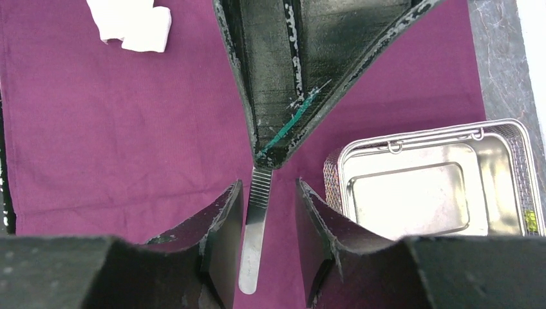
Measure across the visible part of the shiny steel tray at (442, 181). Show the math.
True size ≈ 25.2 cm
Edges: (326, 196), (535, 176)
Apparent size = sqrt((535 - 326)^2 + (196 - 176)^2) = 210 px
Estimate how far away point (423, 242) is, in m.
0.034
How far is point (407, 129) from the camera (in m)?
0.377
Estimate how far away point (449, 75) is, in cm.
39.5
